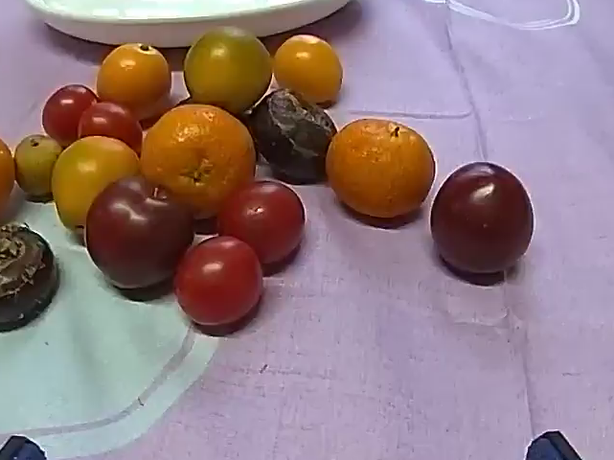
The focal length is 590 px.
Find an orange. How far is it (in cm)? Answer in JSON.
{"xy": [379, 168], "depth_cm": 22.3}
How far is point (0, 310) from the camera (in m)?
0.190
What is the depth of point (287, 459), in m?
0.168
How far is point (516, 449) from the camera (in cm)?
16.9
